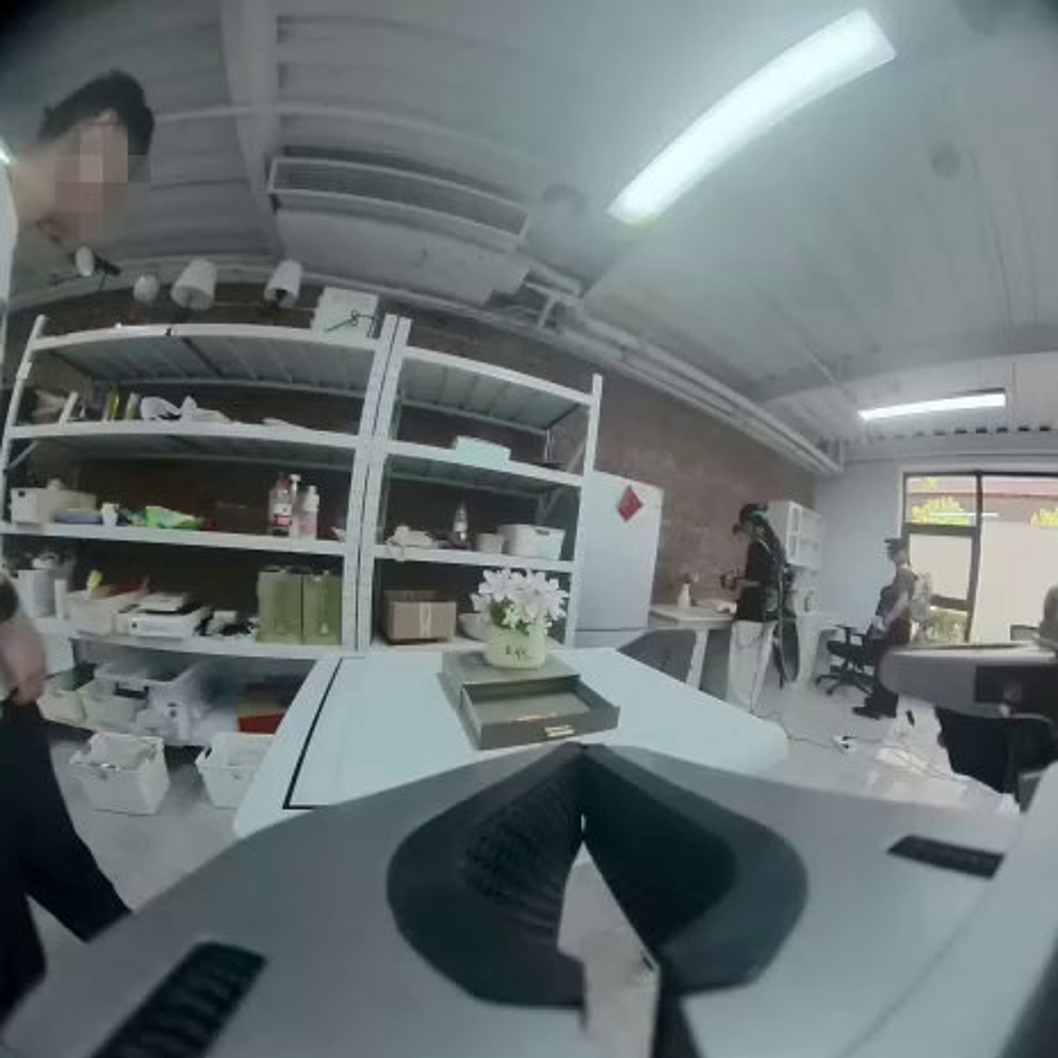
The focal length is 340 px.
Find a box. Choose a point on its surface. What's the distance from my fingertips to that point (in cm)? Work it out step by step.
Where the fingertips would meet: pixel (593, 738), depth ≈ 11.0 cm
Box: pixel (416, 616), depth ≈ 135.7 cm
Ahead = object depth - fingertip depth = 135.7 - 11.0 = 124.7 cm
Right of the fingertips ≈ -64.6 cm
Down from the fingertips ≈ 9.7 cm
Straight-line distance = sqrt(ahead^2 + right^2 + down^2) = sqrt(124.7^2 + (-64.6)^2 + 9.7^2) = 140.8 cm
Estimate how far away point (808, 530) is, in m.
3.39
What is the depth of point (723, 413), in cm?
277.0
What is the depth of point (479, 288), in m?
1.60
